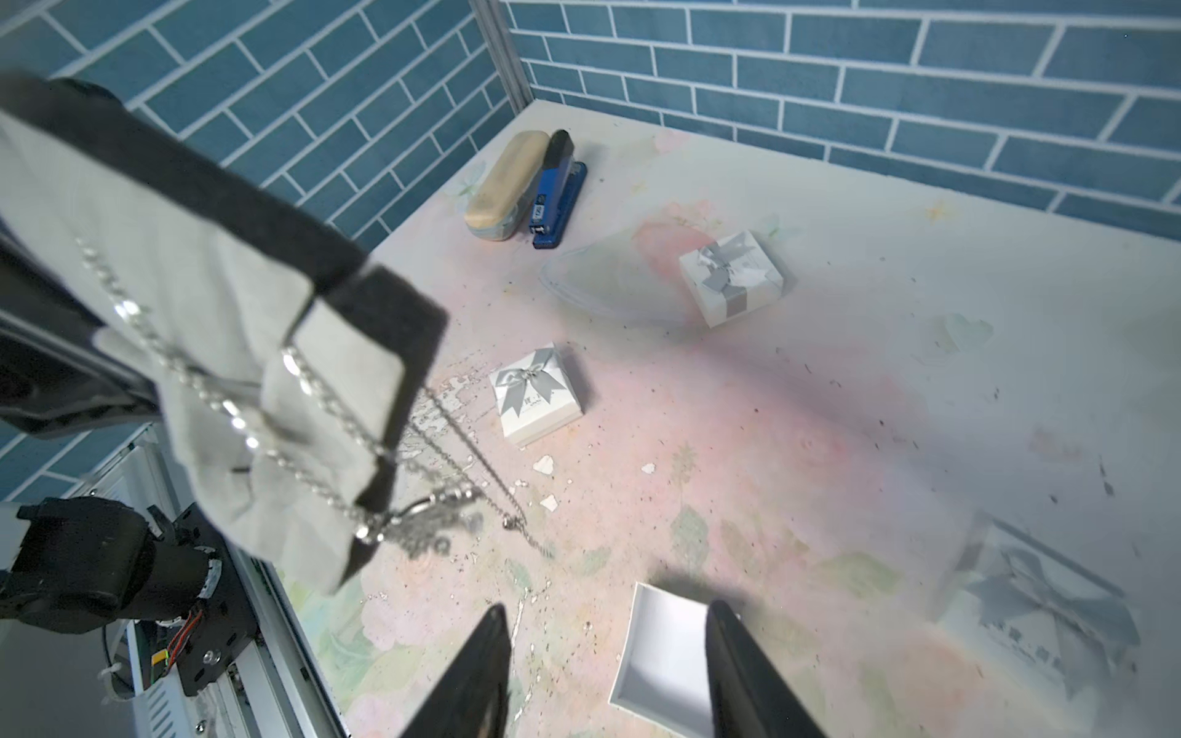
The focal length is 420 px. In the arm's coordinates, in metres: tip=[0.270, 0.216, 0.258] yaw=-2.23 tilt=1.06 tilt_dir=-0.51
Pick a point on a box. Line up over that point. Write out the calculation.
Box: at (732, 275)
Spot straight below the gripper: (685, 656)
Offset right in the image ≈ 0.080 m
Offset up in the image ≈ 0.293 m
Image right, in the arm's axes = (cos(yaw), sin(yaw)) = (cos(-2.23), sin(-2.23)) = (-0.612, -0.790)
Image up, in the arm's axes = (-sin(yaw), cos(yaw)) = (0.790, -0.612)
Move = offset right · image right + offset up · image up = 0.080 · (-0.612, -0.790) + 0.293 · (0.790, -0.612) = (0.183, -0.243) m
New position = tip + move = (0.270, 0.216) + (0.183, -0.243) = (0.453, -0.027) m
Length of the move = √(0.183² + (-0.243)²) = 0.304 m
Lined up before the move (within 0.02 m)? 0.304 ≥ 0.02, so no
